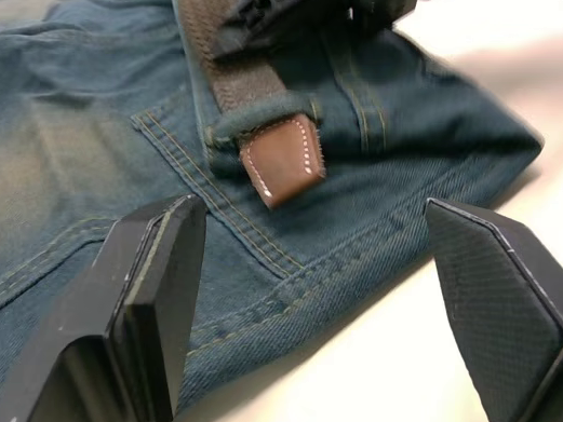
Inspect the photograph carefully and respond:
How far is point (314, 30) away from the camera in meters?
0.226

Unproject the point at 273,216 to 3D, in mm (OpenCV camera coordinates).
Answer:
(-3, 2, 170)

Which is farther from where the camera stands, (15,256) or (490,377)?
(15,256)

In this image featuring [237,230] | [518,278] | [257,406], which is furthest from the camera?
[237,230]

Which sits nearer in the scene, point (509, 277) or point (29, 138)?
point (509, 277)

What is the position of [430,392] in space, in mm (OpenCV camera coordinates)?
(43, 53, 125)

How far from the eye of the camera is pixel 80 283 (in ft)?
0.210

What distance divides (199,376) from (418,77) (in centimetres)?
16.5

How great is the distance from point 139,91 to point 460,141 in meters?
0.172

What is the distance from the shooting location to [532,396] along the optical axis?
6.4 centimetres

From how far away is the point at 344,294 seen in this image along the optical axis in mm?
144

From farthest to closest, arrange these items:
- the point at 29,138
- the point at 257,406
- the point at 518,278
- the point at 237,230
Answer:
the point at 29,138, the point at 237,230, the point at 257,406, the point at 518,278

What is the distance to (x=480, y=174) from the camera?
175mm

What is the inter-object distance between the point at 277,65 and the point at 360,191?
86mm

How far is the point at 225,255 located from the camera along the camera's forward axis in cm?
15.9

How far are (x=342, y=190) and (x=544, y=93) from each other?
5.57 inches

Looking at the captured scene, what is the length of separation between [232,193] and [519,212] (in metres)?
0.116

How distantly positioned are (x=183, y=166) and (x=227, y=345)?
0.302ft

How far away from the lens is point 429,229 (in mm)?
100

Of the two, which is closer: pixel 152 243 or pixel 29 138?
pixel 152 243

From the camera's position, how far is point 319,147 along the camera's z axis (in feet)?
0.601

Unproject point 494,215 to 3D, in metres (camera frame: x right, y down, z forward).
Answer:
(0.040, 0.001, 0.081)

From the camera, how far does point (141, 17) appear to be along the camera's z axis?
300 mm
